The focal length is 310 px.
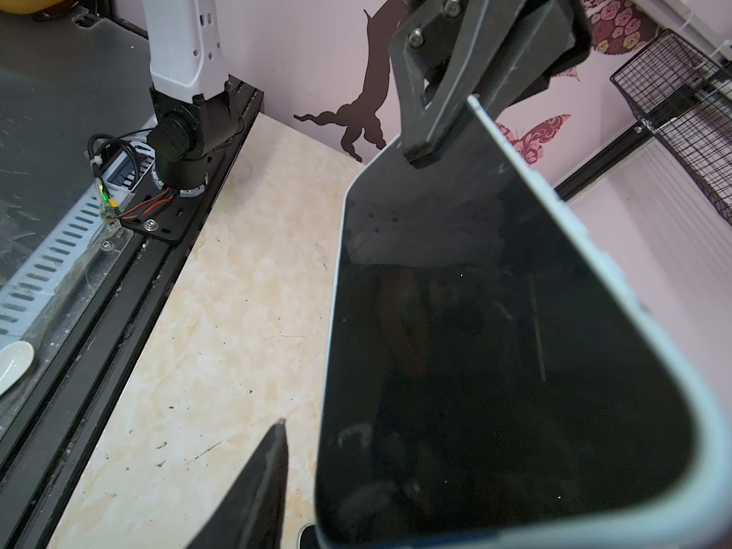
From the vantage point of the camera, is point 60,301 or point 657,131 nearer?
point 60,301

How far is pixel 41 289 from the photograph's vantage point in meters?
0.284

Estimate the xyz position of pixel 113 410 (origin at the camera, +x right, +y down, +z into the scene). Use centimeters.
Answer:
(-23.5, 11.8, 27.5)

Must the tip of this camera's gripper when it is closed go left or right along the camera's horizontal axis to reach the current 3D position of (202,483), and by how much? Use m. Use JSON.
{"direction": "left", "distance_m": 0.145}

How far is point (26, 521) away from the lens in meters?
0.224

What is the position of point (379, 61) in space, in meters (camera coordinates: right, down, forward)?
(0.025, -0.393, 0.592)

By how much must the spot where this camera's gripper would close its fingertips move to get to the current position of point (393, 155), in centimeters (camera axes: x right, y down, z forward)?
(2.1, -10.2, 5.6)

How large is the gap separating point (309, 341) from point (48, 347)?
10.26 inches

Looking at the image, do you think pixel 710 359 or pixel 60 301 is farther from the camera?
pixel 710 359

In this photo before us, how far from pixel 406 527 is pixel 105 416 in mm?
335

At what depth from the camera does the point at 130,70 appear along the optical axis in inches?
18.69

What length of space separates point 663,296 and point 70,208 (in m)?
0.912

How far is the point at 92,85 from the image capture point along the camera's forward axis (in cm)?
42.5

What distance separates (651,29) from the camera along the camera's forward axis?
0.548 metres

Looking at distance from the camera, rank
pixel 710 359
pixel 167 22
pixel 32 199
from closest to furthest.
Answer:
pixel 167 22, pixel 32 199, pixel 710 359

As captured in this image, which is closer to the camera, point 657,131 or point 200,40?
point 200,40

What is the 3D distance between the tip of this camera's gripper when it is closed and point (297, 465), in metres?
0.284

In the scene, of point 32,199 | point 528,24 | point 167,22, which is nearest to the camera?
point 528,24

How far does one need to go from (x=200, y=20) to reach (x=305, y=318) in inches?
12.71

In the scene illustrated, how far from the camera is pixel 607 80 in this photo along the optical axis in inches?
24.11

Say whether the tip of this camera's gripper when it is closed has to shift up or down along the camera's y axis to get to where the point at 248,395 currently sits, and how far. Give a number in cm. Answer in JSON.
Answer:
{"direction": "down", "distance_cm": 7.9}

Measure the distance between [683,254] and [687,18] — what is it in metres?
0.358

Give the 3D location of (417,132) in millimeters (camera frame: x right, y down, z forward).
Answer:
(21, -56, 129)

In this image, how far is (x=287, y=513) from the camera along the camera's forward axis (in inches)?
12.11

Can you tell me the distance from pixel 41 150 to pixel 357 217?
454mm

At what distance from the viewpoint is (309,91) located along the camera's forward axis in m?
0.634

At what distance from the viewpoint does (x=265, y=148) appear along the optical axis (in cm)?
54.7
